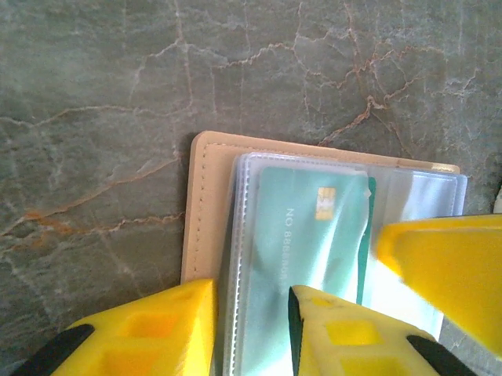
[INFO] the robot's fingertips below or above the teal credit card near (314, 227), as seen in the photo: below
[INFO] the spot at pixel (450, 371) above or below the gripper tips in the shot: below
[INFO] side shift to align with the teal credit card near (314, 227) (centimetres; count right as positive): 2.1
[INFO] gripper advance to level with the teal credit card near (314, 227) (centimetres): 1.7
